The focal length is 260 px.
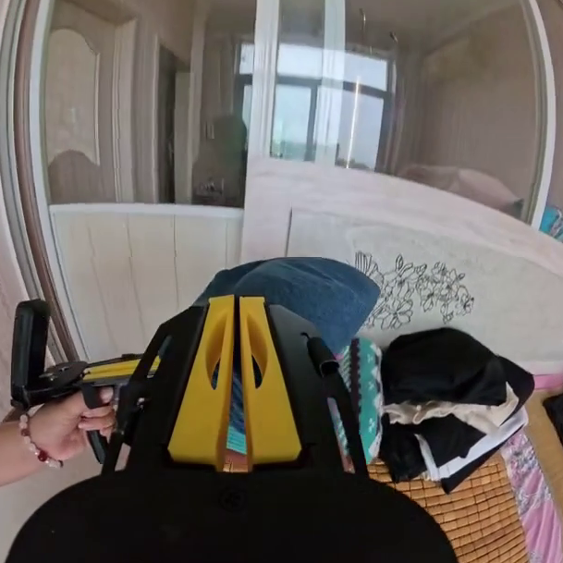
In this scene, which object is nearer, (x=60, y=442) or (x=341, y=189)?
(x=60, y=442)

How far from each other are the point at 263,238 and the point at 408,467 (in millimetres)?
585

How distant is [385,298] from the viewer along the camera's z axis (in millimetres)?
588

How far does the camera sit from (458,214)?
515 mm

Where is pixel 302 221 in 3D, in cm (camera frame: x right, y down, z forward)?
(4.6, -12.3, 53.3)

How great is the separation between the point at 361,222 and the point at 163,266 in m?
0.50

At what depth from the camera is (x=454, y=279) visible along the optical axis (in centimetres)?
56.6

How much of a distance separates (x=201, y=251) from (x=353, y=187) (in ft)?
1.25

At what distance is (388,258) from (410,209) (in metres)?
0.11

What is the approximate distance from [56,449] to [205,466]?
0.29 m

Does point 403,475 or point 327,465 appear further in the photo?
point 403,475

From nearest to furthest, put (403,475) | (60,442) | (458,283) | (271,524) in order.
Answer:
(271,524) < (60,442) < (403,475) < (458,283)

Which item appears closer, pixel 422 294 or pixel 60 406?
pixel 60 406

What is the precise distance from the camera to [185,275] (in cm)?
65.1

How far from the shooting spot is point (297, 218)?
531 millimetres

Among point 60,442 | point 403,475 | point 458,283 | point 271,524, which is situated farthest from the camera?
point 458,283

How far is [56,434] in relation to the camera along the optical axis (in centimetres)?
17.3

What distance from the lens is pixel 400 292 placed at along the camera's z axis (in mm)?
580

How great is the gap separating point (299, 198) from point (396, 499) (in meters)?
0.52

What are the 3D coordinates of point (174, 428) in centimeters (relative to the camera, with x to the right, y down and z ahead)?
(-2.7, 3.9, 5.8)

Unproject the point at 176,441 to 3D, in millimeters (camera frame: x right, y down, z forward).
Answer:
(-26, 41, 55)

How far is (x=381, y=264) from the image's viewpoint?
1.833ft

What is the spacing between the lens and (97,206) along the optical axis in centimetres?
57.7
